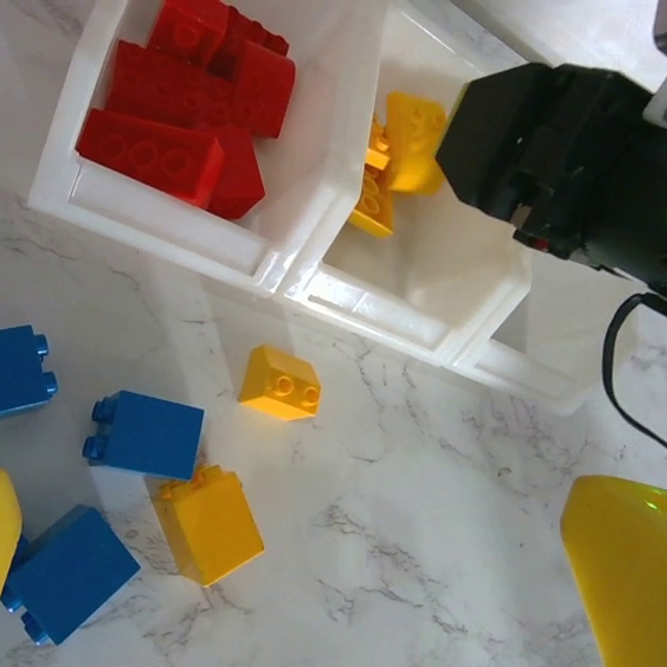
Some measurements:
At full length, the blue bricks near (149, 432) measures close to 44 millimeters.
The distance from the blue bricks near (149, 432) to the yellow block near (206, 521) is 46 millimeters.
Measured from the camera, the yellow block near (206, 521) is 233 millimeters away.
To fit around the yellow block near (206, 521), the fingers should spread 40 millimeters.
